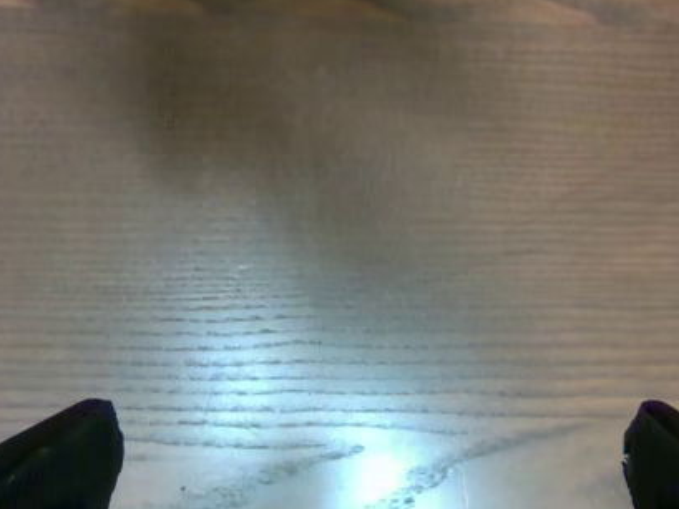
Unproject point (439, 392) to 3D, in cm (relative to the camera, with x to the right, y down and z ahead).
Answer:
(4.5, 6.2, 24.1)

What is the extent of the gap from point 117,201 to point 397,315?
12.3cm

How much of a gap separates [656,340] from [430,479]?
12.5cm

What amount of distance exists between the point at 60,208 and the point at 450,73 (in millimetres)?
163

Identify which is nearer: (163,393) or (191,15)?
(191,15)

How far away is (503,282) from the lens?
0.772 feet

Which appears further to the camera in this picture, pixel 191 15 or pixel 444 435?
pixel 444 435

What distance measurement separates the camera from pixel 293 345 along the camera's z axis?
9.07 inches

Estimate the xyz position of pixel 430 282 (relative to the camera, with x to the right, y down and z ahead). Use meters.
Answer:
(0.040, 0.012, 0.232)

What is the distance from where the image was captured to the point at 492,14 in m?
0.216

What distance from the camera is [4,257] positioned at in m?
0.213

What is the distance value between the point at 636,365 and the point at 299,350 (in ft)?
0.522

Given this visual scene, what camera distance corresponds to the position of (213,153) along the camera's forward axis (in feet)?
0.703

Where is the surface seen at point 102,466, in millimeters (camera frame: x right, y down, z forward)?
(-40, 36, 94)

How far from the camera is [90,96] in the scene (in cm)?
20.6

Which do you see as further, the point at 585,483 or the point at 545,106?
the point at 585,483

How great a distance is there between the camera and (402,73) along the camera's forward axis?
0.216 meters

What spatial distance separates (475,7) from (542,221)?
94 mm

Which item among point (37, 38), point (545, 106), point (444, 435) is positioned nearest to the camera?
point (37, 38)

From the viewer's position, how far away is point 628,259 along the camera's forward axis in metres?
0.240

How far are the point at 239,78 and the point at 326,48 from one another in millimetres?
36

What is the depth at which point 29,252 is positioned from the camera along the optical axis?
0.213 metres

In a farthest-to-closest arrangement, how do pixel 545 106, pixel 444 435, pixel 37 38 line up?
pixel 444 435 → pixel 545 106 → pixel 37 38
